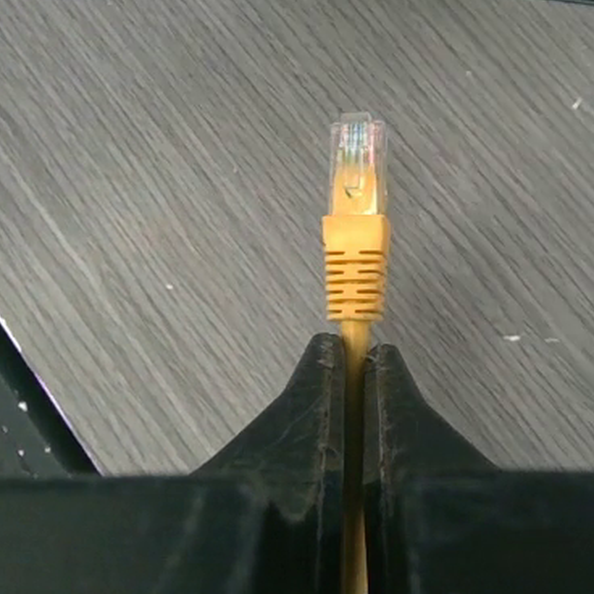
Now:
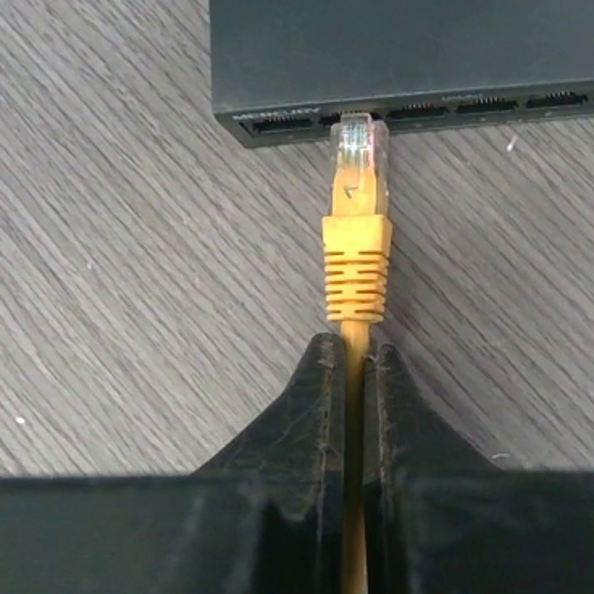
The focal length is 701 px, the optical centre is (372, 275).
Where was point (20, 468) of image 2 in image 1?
[167, 325]
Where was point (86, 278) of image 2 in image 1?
[231, 179]
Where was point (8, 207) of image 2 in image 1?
[171, 119]
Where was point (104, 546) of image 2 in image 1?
on the gripper
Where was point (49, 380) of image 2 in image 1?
[195, 256]
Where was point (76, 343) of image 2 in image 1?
[220, 229]
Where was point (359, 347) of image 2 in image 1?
on the gripper
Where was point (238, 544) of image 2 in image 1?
on the gripper
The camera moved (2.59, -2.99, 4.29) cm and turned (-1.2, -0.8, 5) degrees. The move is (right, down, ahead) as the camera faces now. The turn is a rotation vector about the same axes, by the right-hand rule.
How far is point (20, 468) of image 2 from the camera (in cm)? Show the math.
Same point in image 1: (167, 325)
Lens distortion: small
With the camera's turn undone = (167, 325) rotated by (1.2, 0.8, -5) degrees = (182, 327)
Disparity in x = 182 - 20 = 162 px
Pixels from centre = 182 - 372 = -190 px
Depth = (focal length · move right - pixels from centre · move ahead) / disparity = (701 · 2.59 - (-190) · 4.29) / 162 = (1815.59 - (-815.1)) / 162 = 2630.69 / 162 = 16.2 cm
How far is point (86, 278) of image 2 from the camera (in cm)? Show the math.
Same point in image 1: (231, 179)
Lens distortion: small
With the camera's turn undone = (231, 179) rotated by (1.2, 0.8, -5) degrees = (232, 177)
Disparity in x = 232 - 86 = 146 px
Pixels from centre = 232 - 372 = -140 px
Depth = (focal length · move right - pixels from centre · move ahead) / disparity = (701 · 2.59 - (-140) · 4.29) / 146 = (1815.59 - (-600.6)) / 146 = 2416.19 / 146 = 16.5 cm
